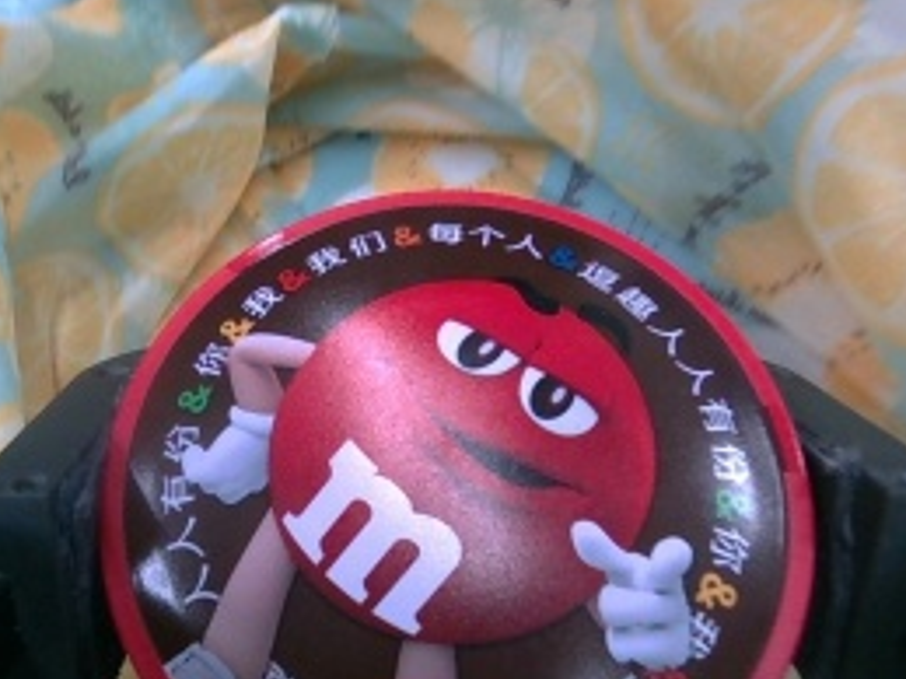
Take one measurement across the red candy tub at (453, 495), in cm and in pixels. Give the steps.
Real span ≈ 6.8 cm
Edge pixels: (102, 495), (805, 489)
Span in pixels = √((805 - 102)² + (495 - 489)²) = 703 px
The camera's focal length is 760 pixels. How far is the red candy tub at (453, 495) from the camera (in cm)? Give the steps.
Distance = focal length × real span / span in pixels = 760 × 6.8 / 703 = 7.4 cm
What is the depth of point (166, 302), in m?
0.192
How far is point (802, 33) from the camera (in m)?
0.130
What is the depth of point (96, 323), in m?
0.186
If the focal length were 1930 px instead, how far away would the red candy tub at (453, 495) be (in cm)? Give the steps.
Distance = focal length × real span / span in pixels = 1930 × 6.8 / 703 = 18.7 cm
